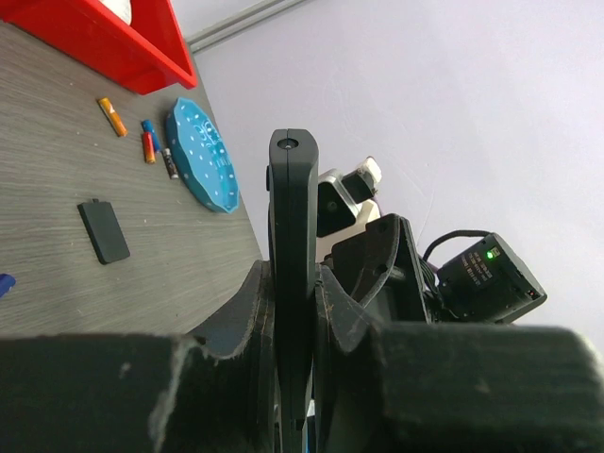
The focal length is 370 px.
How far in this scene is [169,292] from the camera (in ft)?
1.31

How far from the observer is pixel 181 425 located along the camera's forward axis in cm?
3.4

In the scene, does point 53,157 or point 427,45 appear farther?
point 427,45

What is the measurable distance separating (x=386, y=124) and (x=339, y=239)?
21.93 inches

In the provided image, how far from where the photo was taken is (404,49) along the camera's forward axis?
0.76 meters

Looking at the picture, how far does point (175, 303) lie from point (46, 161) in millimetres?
185

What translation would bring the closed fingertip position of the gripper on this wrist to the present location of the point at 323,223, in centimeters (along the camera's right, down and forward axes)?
(1.9, -2.2, 14.2)

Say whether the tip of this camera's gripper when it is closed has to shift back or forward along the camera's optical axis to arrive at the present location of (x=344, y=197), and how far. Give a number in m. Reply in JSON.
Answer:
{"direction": "forward", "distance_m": 0.127}

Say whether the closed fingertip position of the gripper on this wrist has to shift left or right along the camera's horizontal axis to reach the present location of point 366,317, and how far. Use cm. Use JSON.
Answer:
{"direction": "right", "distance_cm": 1.9}

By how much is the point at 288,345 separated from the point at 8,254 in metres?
0.23

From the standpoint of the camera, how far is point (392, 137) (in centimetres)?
77.2

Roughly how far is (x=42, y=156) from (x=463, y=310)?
348 mm

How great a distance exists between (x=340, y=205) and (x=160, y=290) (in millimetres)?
223

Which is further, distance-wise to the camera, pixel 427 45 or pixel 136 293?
pixel 427 45

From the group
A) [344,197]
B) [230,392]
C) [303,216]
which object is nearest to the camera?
[230,392]

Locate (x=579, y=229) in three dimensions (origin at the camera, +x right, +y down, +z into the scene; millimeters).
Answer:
(540, 2, 715)

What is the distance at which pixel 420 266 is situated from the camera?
9.61 inches

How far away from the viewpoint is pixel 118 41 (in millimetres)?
360

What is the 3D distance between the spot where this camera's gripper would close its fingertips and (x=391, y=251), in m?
0.08

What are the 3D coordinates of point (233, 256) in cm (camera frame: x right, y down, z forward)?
(-11.5, 4.6, 61.7)

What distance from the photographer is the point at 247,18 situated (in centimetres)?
80.0

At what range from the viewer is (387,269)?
0.20 metres

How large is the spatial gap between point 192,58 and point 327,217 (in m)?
0.70

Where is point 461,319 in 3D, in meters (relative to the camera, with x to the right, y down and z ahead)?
(0.116, 0.066, 0.269)

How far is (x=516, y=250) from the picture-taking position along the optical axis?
2.419ft

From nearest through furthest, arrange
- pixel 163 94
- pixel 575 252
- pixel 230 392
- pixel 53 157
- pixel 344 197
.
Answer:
pixel 230 392 → pixel 344 197 → pixel 53 157 → pixel 163 94 → pixel 575 252
